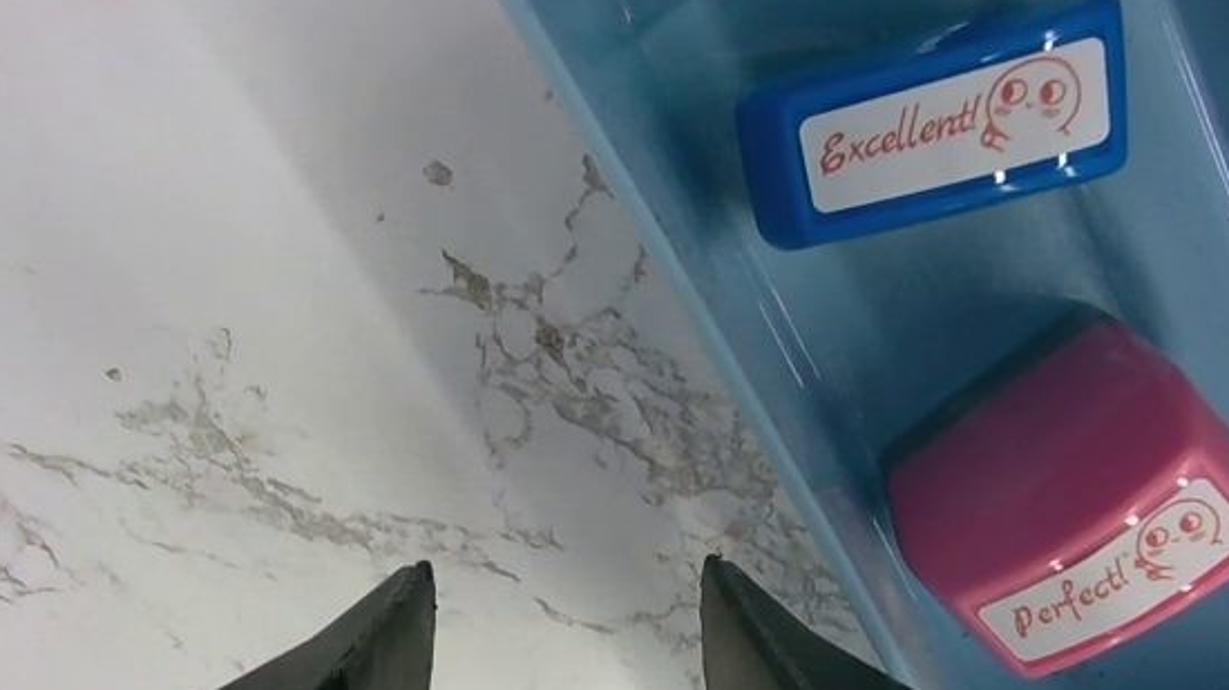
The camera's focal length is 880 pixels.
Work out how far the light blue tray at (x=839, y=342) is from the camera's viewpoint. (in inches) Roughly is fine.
6 inches

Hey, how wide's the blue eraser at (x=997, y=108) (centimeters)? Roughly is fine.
2 centimeters

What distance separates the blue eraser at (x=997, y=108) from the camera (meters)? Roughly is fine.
0.11 meters

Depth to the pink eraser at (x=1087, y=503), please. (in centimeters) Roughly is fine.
12 centimeters

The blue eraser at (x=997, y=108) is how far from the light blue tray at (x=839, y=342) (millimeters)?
46 millimeters

